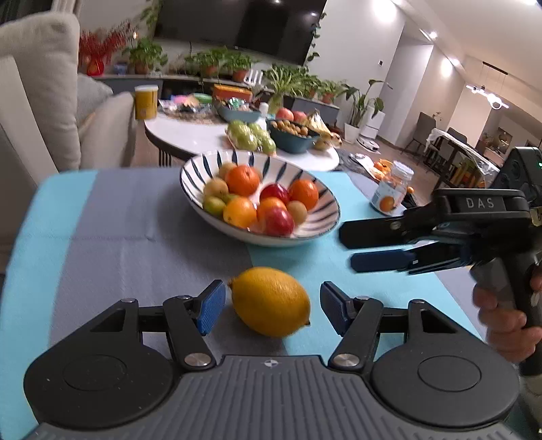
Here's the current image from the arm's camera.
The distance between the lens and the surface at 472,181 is 218.5 cm.
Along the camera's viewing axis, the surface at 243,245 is 24.3 cm out.
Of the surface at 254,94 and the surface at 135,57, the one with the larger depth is the surface at 135,57.
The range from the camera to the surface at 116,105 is 57.4 cm.
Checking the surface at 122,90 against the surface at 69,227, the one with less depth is the surface at 69,227.
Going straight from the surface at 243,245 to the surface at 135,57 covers 224.9 cm.
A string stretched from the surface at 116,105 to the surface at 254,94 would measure 78.2 cm.
